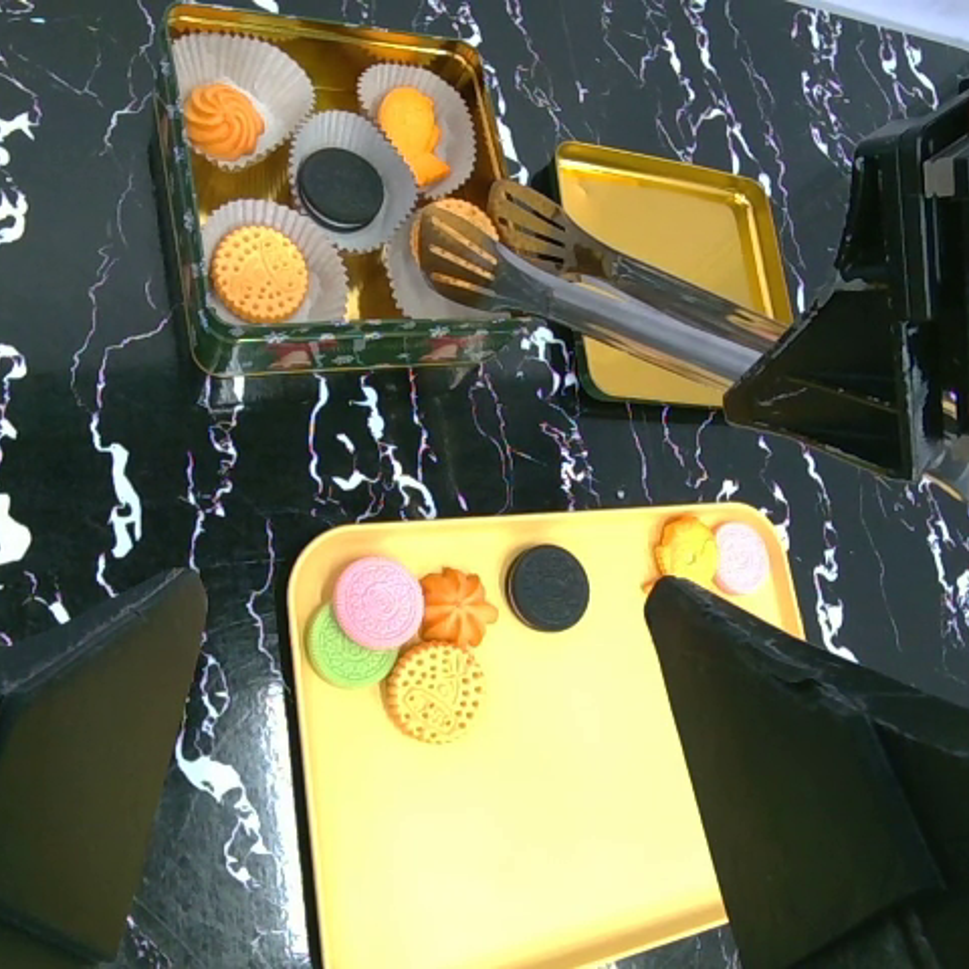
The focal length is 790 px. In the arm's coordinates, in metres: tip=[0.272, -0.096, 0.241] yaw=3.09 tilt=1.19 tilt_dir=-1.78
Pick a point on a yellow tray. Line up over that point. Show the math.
Yellow tray: pixel (535, 842)
Going straight down, the gripper lands at: (237, 671)
Error right in the picture ≈ 0.151 m
Error up in the picture ≈ -0.076 m
Picture right, in the arm's axes = (cos(yaw), sin(yaw)) = (cos(3.09), sin(3.09)) = (-0.999, 0.052)
Picture up, in the arm's axes = (-sin(yaw), cos(yaw)) = (-0.052, -0.999)
Move = error right × picture right + error up × picture up = 0.151 × (-0.999, 0.052) + (-0.076) × (-0.052, -0.999) = (-0.147, 0.084) m
Target = tip + move = (0.272, -0.096) + (-0.147, 0.084) = (0.125, -0.012) m
Distance to move = √((-0.147)² + 0.084²) = 0.169 m
Lined up to begin with (within 0.02 m)? 0.169 ≥ 0.02, so no
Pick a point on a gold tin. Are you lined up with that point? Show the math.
Gold tin: pixel (374, 342)
Going straight down, the gripper lands at: (237, 671)
Error right in the picture ≈ 0.047 m
Error up in the picture ≈ 0.157 m
Picture right, in the arm's axes = (cos(yaw), sin(yaw)) = (cos(3.09), sin(3.09)) = (-0.999, 0.052)
Picture up, in the arm's axes = (-sin(yaw), cos(yaw)) = (-0.052, -0.999)
Move = error right × picture right + error up × picture up = 0.047 × (-0.999, 0.052) + 0.157 × (-0.052, -0.999) = (-0.055, -0.154) m
Target = tip + move = (0.272, -0.096) + (-0.055, -0.154) = (0.217, -0.250) m
Distance to move = √((-0.055)² + (-0.154)²) = 0.164 m
Lined up (within 0.02 m)? 0.164 ≥ 0.02, so no
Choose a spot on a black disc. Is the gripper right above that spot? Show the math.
Black disc: pixel (548, 586)
Going straight down, the gripper lands at: (237, 671)
Error right in the picture ≈ 0.154 m
Error up in the picture ≈ 0.049 m
Picture right, in the arm's axes = (cos(yaw), sin(yaw)) = (cos(3.09), sin(3.09)) = (-0.999, 0.052)
Picture up, in the arm's axes = (-sin(yaw), cos(yaw)) = (-0.052, -0.999)
Move = error right × picture right + error up × picture up = 0.154 × (-0.999, 0.052) + 0.049 × (-0.052, -0.999) = (-0.156, -0.041) m
Target = tip + move = (0.272, -0.096) + (-0.156, -0.041) = (0.116, -0.137) m
Distance to move = √((-0.156)² + (-0.041)²) = 0.161 m
Lined up (within 0.02 m)? 0.161 ≥ 0.02, so no
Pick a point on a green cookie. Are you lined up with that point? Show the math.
Green cookie: pixel (346, 665)
Going straight down, the gripper lands at: (237, 671)
Error right in the picture ≈ 0.048 m
Error up in the picture ≈ 0.004 m
Picture right, in the arm's axes = (cos(yaw), sin(yaw)) = (cos(3.09), sin(3.09)) = (-0.999, 0.052)
Picture up, in the arm's axes = (-sin(yaw), cos(yaw)) = (-0.052, -0.999)
Move = error right × picture right + error up × picture up = 0.048 × (-0.999, 0.052) + 0.004 × (-0.052, -0.999) = (-0.048, -0.002) m
Target = tip + move = (0.272, -0.096) + (-0.048, -0.002) = (0.224, -0.098) m
Distance to move = √((-0.048)² + (-0.002)²) = 0.048 m
Lined up (within 0.02 m)? 0.048 ≥ 0.02, so no
